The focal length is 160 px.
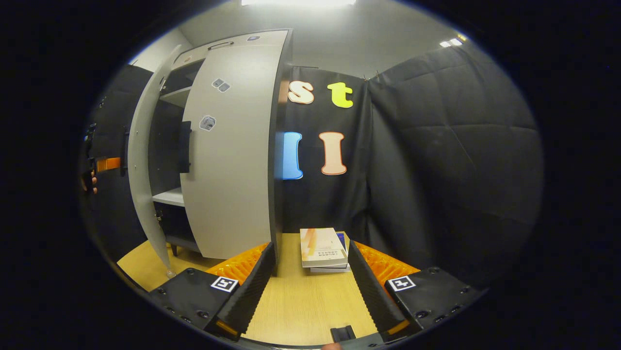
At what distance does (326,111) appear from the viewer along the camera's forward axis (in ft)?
3.04

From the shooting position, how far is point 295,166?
31.56 inches

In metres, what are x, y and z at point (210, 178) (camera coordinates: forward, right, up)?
(0.336, -0.256, 0.002)

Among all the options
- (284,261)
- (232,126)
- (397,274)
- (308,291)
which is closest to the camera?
(397,274)

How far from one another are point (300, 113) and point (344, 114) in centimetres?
30.9

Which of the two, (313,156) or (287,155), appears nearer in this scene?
(287,155)

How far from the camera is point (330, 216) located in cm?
97.5

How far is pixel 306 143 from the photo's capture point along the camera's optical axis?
2.897 feet

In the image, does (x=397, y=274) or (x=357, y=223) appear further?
(x=357, y=223)

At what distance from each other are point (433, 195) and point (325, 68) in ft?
4.18

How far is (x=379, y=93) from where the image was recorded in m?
0.86

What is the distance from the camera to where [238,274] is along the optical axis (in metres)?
0.08

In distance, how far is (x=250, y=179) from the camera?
36.6cm

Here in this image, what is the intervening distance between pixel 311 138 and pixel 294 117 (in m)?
0.18

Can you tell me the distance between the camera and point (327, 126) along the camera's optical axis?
3.035ft

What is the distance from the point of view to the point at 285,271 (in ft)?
1.71

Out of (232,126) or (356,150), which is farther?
(356,150)

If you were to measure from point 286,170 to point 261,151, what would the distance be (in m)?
0.42

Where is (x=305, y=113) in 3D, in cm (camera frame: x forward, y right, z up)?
(88.2, -3.5, 46.4)

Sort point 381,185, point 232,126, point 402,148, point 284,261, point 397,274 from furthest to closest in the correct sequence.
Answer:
point 381,185 > point 402,148 > point 284,261 > point 232,126 > point 397,274

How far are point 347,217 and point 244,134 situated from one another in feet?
2.91

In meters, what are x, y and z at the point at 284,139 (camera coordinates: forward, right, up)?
(0.769, -0.137, 0.230)

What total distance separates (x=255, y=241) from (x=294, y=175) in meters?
0.47
